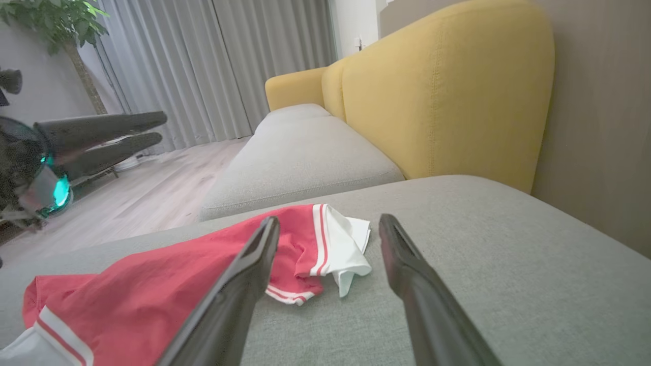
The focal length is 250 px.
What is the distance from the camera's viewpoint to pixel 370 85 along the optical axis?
0.908 meters

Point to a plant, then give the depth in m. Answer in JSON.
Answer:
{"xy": [56, 25], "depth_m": 2.192}

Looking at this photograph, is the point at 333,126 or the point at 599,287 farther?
the point at 333,126

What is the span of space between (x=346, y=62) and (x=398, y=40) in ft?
2.853

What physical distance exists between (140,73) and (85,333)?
158.35 inches

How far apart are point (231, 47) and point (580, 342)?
3.892 m

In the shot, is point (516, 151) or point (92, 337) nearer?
point (92, 337)

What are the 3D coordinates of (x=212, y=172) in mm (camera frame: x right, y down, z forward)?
(-987, -273, 2165)

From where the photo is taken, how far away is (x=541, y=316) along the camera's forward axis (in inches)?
7.90

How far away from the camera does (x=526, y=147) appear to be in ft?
1.884

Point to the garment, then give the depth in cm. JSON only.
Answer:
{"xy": [153, 294], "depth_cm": 22.5}

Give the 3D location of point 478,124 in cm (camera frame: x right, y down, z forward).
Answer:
(33.3, -17.3, 54.1)

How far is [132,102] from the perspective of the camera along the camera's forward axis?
3223mm

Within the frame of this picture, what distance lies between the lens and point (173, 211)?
151.0 cm

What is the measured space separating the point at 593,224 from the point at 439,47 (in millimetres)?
498

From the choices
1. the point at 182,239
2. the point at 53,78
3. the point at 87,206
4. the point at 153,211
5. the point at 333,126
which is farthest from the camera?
the point at 53,78

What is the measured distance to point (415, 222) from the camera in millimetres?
337

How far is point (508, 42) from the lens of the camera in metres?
0.477

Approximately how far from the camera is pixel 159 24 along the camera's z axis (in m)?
2.940
